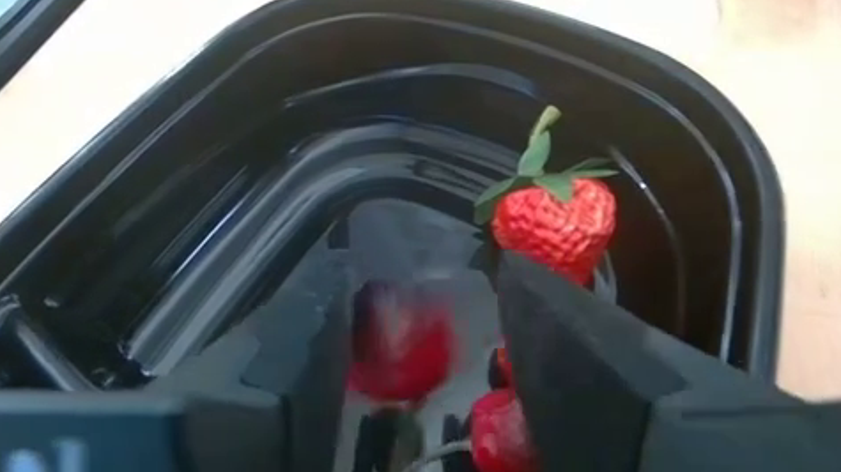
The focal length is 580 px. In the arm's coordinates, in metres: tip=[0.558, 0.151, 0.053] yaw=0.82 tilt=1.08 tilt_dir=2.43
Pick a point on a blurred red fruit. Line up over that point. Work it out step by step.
Blurred red fruit: at (397, 343)
Going straight down, the gripper lands at: (429, 404)
Gap right in the picture ≈ -0.007 m
Gap up in the picture ≈ 0.017 m
Picture right, in the arm's axes = (cos(yaw), sin(yaw)) = (cos(0.82), sin(0.82)) = (0.682, 0.731)
Picture up, in the arm's axes = (-sin(yaw), cos(yaw)) = (-0.731, 0.682)
Move = gap right × picture right + gap up × picture up = -0.007 × (0.682, 0.731) + 0.017 × (-0.731, 0.682) = (-0.017, 0.006) m
Goal = tip + move = (0.558, 0.151) + (-0.017, 0.006) = (0.541, 0.157) m
Distance to move = √((-0.017)² + 0.006²) = 0.018 m
Lined up before the move (within 0.02 m)? 0.018 < 0.02, so yes
